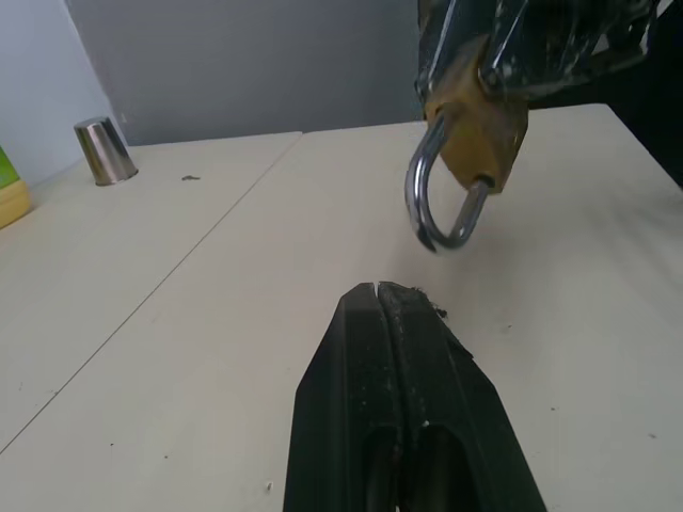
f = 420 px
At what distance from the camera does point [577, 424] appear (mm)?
approx. 171 millimeters
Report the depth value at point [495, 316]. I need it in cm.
approx. 23.2 centimeters
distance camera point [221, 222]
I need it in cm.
approx. 40.1 centimeters
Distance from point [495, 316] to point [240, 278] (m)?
approx. 0.180 meters
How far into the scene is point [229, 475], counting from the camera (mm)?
approx. 182 millimeters
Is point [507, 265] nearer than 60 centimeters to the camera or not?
yes
